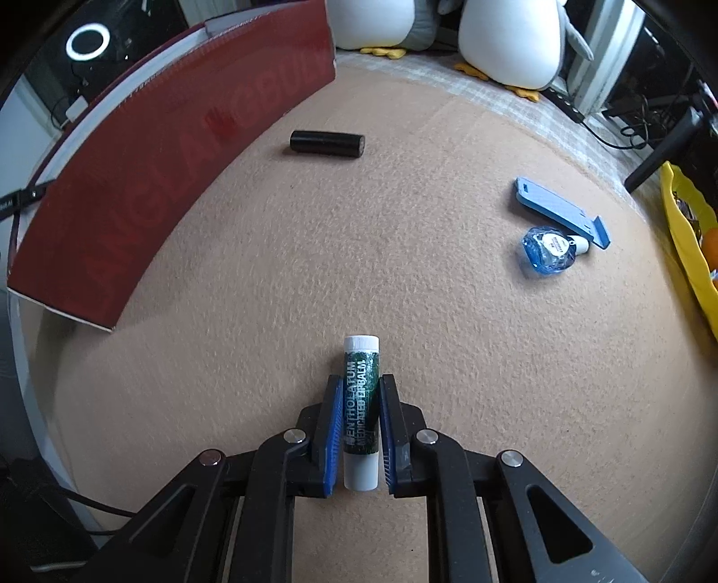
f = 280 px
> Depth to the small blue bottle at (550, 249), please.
12.8 cm
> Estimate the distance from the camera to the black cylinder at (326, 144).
16.4 cm
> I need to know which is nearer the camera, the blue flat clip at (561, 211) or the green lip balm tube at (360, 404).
the green lip balm tube
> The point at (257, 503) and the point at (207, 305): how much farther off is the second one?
9.7 cm
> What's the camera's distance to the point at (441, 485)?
5.6 cm
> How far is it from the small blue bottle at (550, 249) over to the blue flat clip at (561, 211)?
4.4 cm
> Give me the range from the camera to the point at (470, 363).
13.1 cm
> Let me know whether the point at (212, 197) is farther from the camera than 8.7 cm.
yes
